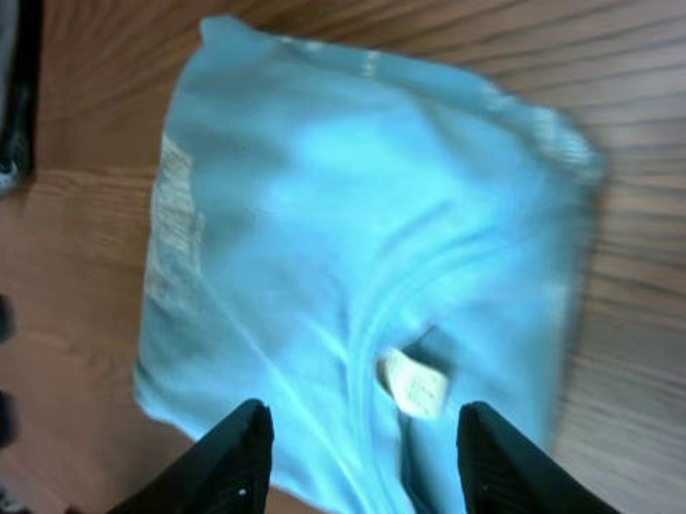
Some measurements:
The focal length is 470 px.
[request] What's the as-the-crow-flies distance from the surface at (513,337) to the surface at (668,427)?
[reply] 2.6 in
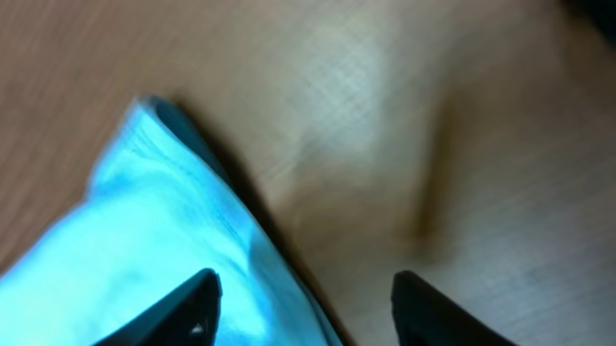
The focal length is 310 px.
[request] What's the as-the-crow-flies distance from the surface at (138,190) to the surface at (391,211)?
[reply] 4.2 in
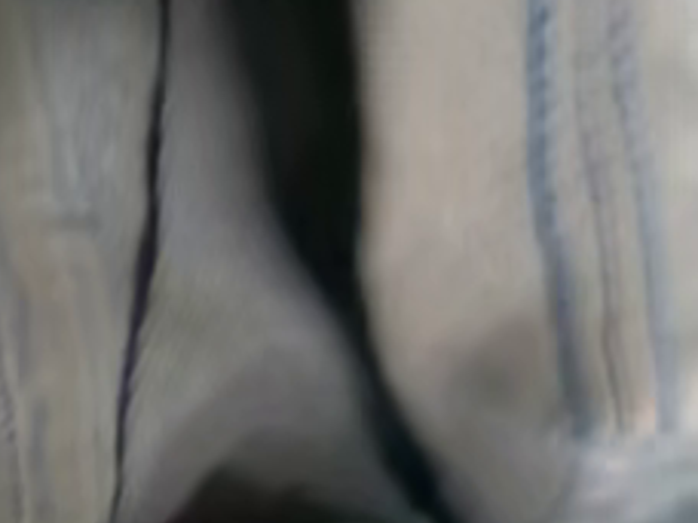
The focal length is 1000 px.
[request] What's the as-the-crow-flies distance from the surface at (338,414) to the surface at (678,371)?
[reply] 1.3 in
